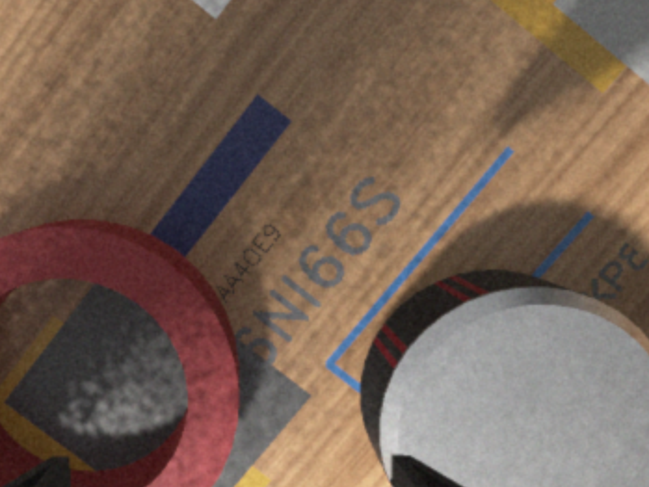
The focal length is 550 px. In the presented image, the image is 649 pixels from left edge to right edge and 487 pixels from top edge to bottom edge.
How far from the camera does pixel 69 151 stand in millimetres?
172

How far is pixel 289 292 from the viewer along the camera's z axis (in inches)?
7.53

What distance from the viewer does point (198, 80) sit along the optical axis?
0.578ft

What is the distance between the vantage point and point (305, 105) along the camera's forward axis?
18.3 centimetres

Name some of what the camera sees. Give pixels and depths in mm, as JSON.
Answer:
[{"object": "can", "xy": [523, 400], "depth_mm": 171}]

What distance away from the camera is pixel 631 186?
205mm

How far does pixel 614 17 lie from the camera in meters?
0.20

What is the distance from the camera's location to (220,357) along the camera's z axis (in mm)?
166
